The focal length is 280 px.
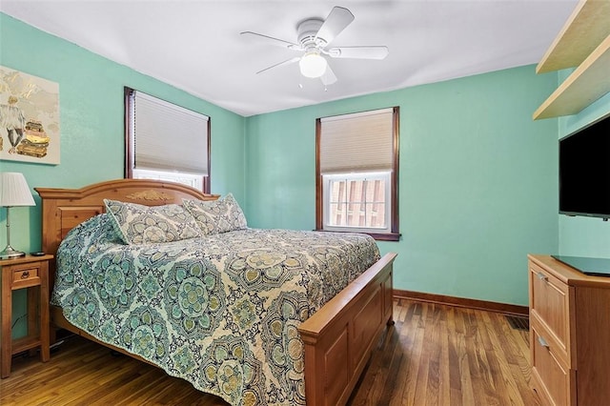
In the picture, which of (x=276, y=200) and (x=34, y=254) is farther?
(x=276, y=200)

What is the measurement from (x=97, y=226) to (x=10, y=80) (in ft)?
4.09

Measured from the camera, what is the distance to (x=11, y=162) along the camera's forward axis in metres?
2.11

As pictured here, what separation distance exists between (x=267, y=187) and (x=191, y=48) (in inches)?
88.0

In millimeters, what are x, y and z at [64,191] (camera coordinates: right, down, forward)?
(-1962, -97, 2285)

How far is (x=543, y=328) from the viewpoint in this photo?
1.51m

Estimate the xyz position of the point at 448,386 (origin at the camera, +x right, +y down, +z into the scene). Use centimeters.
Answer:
(90, 115, 176)

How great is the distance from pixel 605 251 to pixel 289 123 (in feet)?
11.7

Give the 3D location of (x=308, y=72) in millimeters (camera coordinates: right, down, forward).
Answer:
(27, -1040, 2242)

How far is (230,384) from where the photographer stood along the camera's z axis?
138cm

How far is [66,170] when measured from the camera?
241 centimetres

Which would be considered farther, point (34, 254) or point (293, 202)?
point (293, 202)

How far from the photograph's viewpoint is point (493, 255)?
2992 mm

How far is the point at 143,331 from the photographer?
1.70m

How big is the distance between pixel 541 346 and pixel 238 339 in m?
1.66

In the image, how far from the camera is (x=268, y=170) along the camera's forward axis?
173 inches

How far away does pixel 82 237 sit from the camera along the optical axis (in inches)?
84.3

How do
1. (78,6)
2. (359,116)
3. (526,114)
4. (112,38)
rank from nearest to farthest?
(78,6), (112,38), (526,114), (359,116)

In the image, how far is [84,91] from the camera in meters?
2.54

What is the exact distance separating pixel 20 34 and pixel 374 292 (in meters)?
3.34

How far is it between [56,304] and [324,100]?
11.6ft

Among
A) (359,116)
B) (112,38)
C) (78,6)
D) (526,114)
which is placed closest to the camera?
(78,6)

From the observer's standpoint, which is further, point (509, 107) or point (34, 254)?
point (509, 107)
